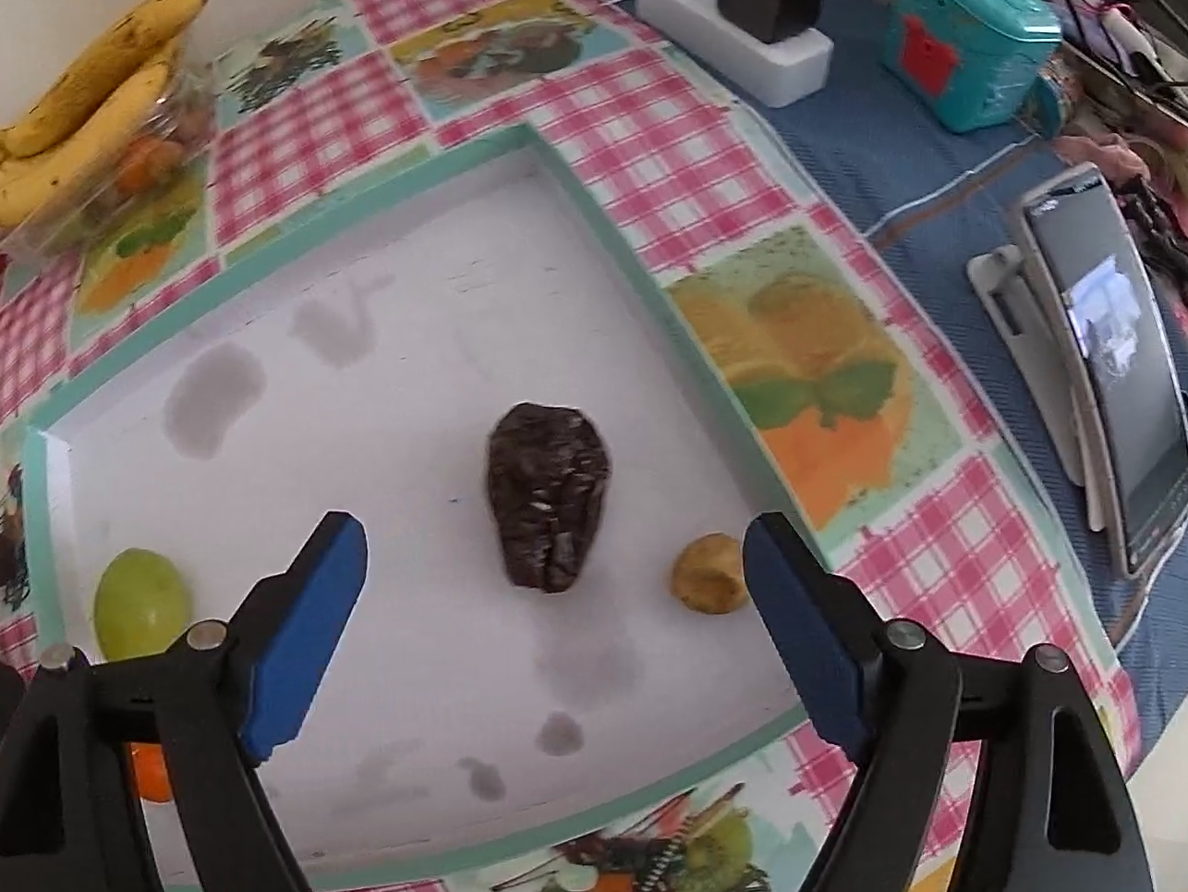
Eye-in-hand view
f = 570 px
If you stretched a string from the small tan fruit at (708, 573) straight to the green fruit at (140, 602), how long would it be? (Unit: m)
About 0.188 m, straight-line.
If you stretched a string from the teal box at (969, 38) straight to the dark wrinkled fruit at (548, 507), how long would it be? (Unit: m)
About 0.280 m, straight-line.
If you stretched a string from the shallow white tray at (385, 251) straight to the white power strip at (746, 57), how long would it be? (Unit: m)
About 0.194 m, straight-line.
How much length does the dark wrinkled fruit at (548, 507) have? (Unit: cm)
5.3 cm end to end.
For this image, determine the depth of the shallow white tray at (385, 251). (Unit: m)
Looks like 0.227 m.
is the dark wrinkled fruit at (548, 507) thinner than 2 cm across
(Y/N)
N
